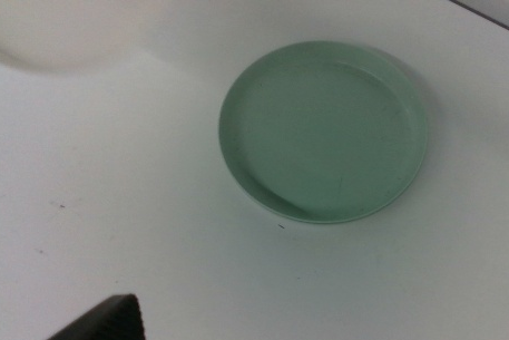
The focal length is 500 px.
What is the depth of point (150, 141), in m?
0.464
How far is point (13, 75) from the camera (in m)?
0.489
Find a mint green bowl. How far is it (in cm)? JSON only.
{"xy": [323, 132], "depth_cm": 46.5}
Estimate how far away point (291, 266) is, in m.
0.424
